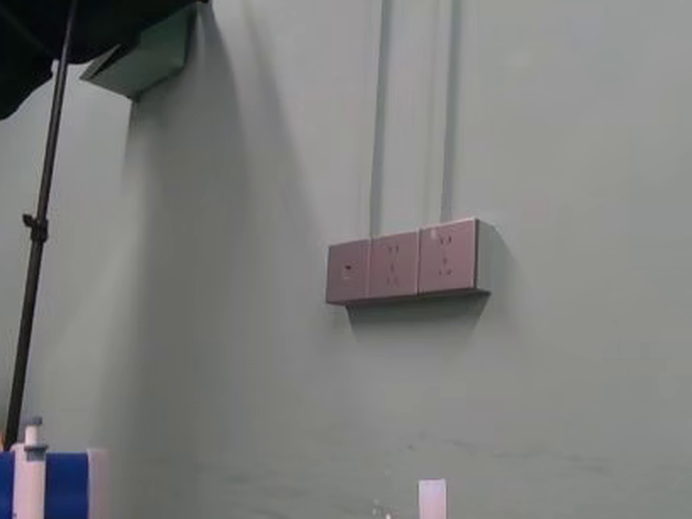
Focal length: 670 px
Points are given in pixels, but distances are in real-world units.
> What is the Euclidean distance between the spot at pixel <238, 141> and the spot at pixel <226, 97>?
roughly 0.12 m
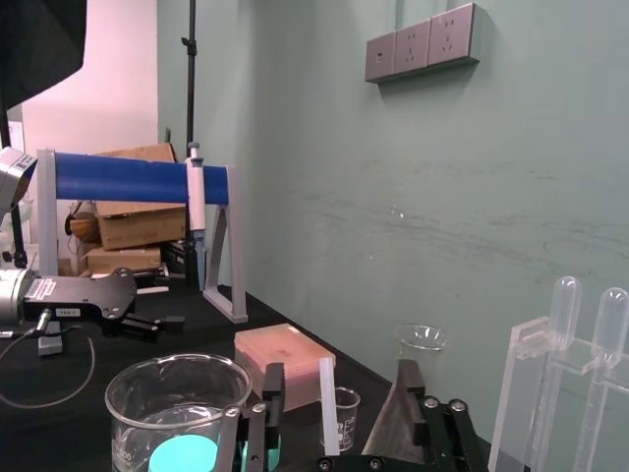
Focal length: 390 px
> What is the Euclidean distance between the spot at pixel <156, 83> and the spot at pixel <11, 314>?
roughly 2.42 m
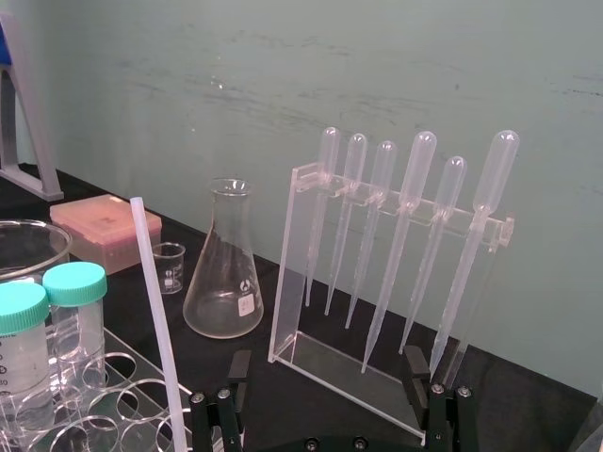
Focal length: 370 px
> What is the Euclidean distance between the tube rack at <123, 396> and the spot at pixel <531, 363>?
roughly 0.65 m
